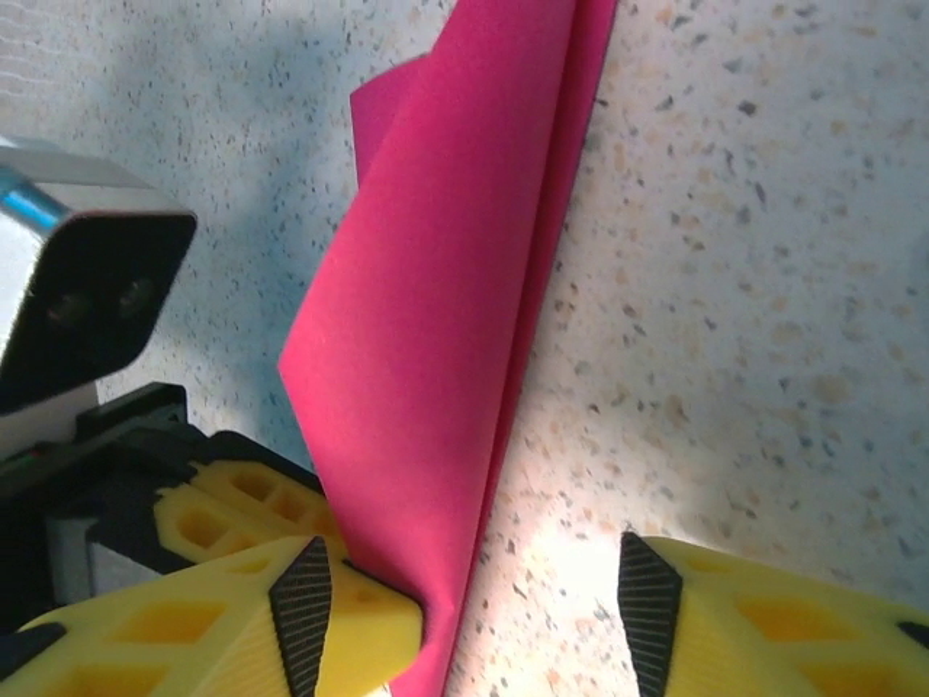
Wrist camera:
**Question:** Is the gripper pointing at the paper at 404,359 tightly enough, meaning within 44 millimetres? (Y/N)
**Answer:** Y.

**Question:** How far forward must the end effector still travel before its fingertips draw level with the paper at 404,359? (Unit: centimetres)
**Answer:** 3.0 centimetres.

